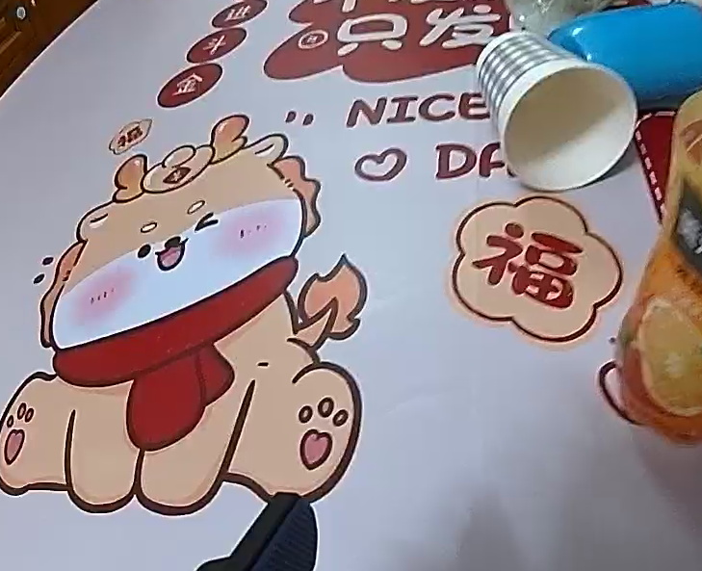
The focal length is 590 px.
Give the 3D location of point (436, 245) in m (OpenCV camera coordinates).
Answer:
(0.042, -0.020, 0.290)

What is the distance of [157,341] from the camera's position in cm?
29.0

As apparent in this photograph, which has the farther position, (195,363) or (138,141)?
(138,141)

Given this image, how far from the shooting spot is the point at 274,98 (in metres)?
0.413

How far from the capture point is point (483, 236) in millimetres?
288

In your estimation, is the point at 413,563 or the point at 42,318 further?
the point at 42,318

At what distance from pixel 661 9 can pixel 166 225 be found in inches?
12.92

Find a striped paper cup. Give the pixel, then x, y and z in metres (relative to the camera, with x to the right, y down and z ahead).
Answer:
(556, 117), at (0.099, -0.086, 0.277)

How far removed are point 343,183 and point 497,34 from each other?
0.199 meters

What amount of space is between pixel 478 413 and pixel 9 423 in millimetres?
249

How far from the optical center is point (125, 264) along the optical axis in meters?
0.333

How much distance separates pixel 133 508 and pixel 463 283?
0.181m

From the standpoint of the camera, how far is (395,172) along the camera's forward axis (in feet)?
1.087

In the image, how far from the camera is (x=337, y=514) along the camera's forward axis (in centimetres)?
21.5

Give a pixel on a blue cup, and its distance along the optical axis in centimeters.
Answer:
[642, 45], 29.8 centimeters

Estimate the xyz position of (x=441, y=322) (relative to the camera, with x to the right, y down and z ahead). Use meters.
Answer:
(0.040, 0.016, 0.260)

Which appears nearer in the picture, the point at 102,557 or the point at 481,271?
the point at 102,557

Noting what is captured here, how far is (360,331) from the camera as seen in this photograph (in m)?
0.266

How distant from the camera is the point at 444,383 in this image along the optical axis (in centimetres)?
24.1
